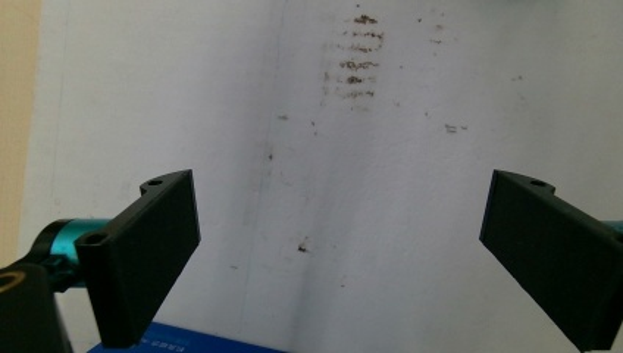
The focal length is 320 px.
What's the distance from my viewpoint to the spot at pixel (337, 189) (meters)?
Around 0.245 m

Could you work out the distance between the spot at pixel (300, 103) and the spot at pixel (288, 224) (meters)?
Around 0.094 m

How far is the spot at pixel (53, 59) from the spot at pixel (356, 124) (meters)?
Around 0.255 m

